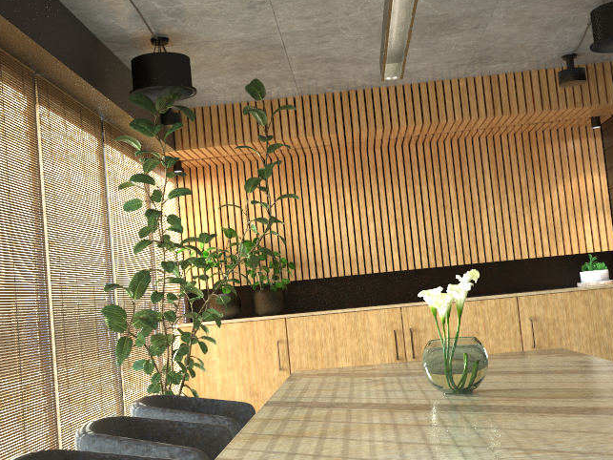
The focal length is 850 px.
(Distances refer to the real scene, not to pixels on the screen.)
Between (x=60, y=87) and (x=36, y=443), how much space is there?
97.8 inches

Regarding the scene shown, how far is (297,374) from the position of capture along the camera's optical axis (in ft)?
18.1

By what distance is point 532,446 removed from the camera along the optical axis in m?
2.43

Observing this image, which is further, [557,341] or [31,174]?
[557,341]

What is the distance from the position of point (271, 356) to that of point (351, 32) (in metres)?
3.77

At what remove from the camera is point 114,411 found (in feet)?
21.7

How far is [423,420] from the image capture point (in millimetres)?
3093

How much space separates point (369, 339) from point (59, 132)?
14.0 feet

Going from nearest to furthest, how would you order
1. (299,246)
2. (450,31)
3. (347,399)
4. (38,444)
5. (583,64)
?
1. (347,399)
2. (38,444)
3. (450,31)
4. (583,64)
5. (299,246)

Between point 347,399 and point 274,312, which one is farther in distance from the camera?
point 274,312

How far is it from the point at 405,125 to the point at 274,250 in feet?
7.23

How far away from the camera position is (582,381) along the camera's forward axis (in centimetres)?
381

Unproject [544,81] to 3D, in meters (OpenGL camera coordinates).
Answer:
(2.40, 1.49, -8.55)

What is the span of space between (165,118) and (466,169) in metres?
3.53

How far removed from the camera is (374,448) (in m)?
2.63

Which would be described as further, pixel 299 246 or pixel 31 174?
pixel 299 246

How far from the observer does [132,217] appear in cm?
771

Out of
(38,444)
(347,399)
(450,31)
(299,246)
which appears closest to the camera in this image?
(347,399)

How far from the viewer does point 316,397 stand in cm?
412

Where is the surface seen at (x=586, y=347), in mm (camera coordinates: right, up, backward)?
(2915, -1225, -8834)

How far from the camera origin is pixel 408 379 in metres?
4.58

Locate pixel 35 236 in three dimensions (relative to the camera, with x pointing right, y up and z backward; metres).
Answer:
(-1.72, -0.04, -5.33)

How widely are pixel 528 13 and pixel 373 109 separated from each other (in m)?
2.78
